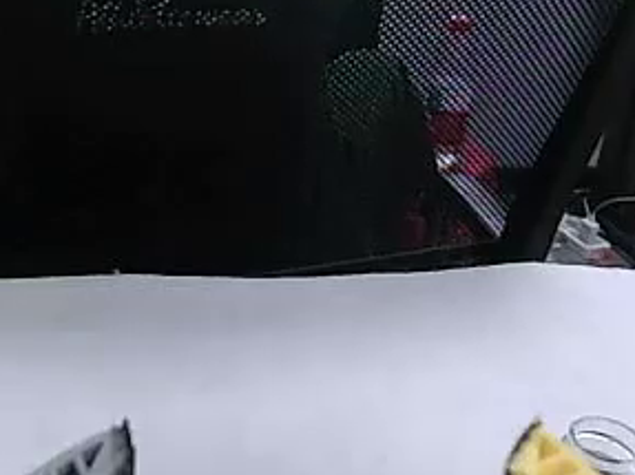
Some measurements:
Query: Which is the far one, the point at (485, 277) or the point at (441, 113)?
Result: the point at (441, 113)
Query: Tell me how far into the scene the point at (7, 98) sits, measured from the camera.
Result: 58.8 centimeters
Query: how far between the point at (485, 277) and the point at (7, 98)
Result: 29.9 centimeters
